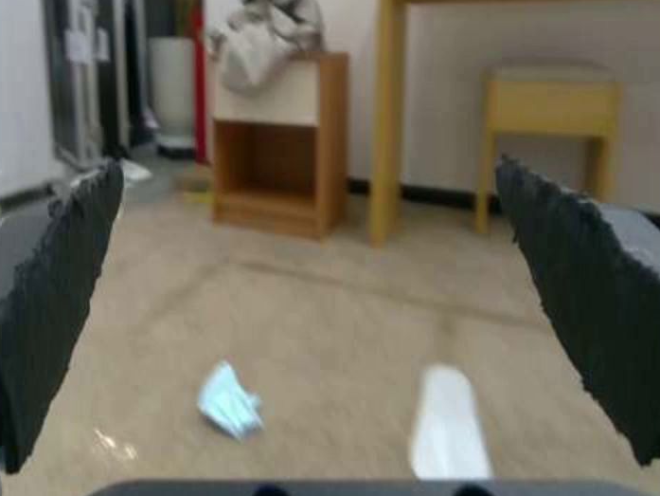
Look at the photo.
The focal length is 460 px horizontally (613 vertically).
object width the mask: 78 millimetres
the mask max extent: 117 millimetres
